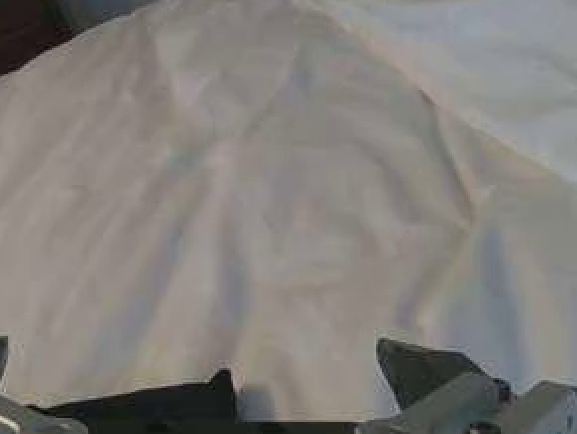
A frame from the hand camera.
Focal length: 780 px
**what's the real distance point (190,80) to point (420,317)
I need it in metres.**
Around 0.595 m.

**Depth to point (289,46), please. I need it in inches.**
37.2 in, roughly.

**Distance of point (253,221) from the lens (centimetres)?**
Depth: 65.9 cm.

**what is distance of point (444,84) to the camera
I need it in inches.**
Estimated at 29.8 in.

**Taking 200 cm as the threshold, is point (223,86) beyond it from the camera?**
no

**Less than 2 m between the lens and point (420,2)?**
yes

